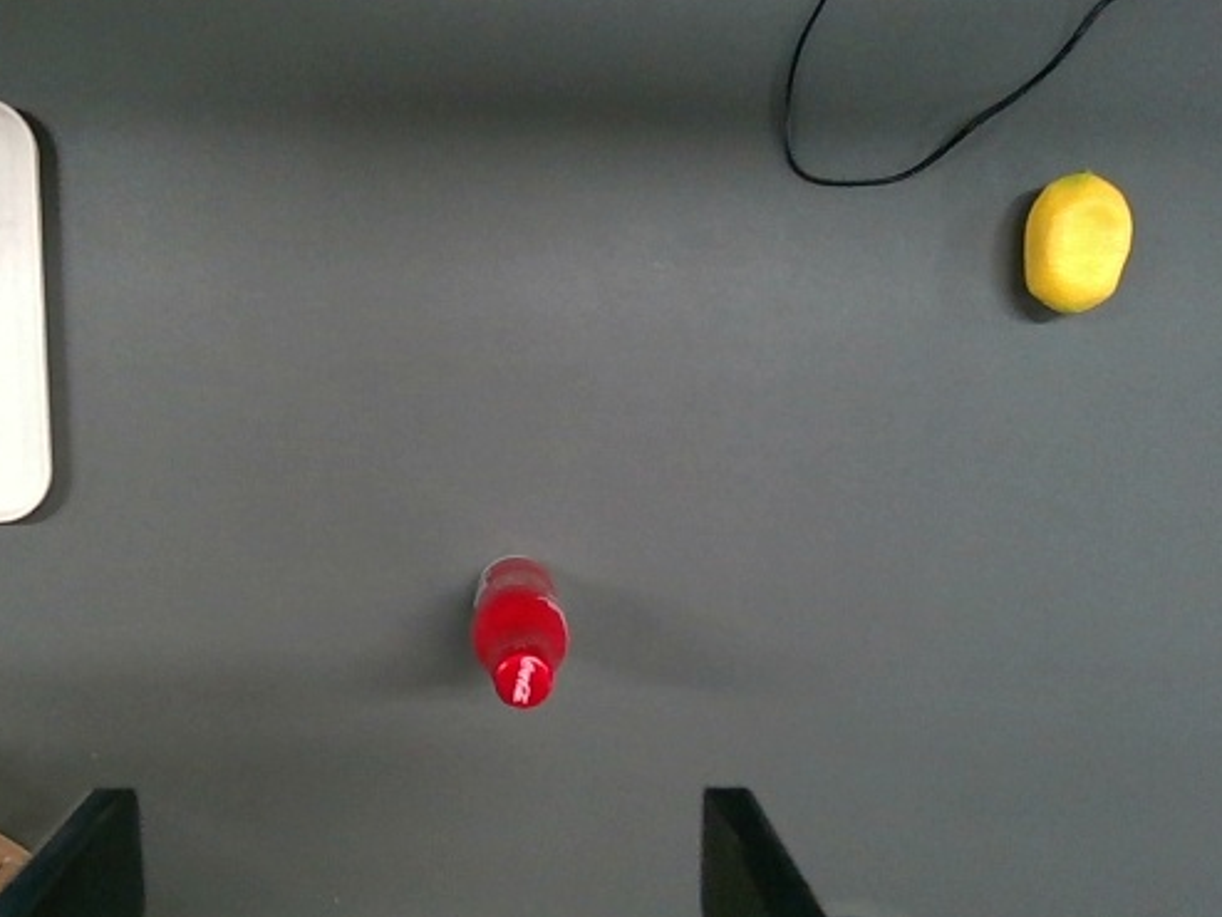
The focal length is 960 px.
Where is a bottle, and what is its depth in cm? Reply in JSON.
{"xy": [521, 628], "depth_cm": 47.9}
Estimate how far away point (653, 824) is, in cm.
64.4
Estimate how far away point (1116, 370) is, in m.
0.611
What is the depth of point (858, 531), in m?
0.623
